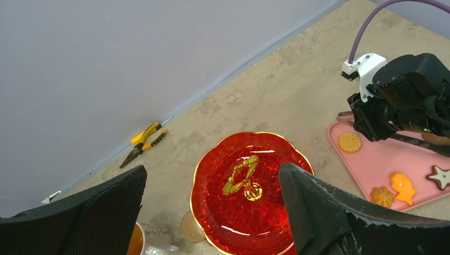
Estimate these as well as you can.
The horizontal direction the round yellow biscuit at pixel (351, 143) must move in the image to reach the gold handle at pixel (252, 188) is left.
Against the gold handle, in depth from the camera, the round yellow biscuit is farther.
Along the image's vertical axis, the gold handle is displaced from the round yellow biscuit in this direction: down.
